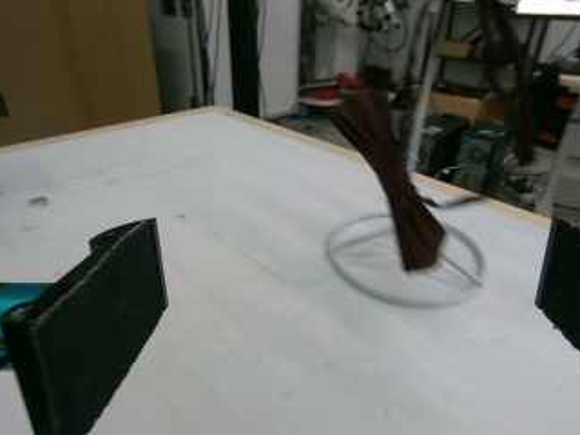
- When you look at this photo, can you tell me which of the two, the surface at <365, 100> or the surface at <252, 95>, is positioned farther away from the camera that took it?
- The surface at <252, 95>.
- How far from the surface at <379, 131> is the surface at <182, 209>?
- 0.249 metres.
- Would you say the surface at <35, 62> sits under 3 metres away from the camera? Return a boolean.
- True
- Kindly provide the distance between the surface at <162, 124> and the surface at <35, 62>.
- 1.386 metres.
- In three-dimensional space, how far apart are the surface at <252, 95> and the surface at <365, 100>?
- 1.272 metres.
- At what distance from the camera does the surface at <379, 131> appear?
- 0.224 metres.
